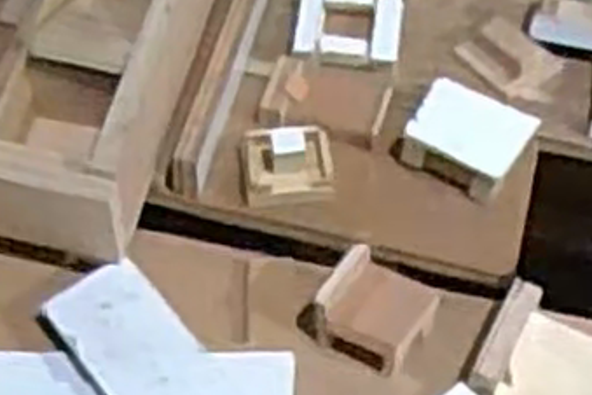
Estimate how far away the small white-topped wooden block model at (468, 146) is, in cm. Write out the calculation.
Edge pixels: (414, 112), (517, 162)
Physical span ≈ 8.2 cm
Span in pixels = √((517 − 414)² + (162 − 112)²) = 114 px
Focal length ≈ 1230 px
Distance = focal length × physical span / span in pixels = 1230 × 8.2 / 114 = 88.5 cm
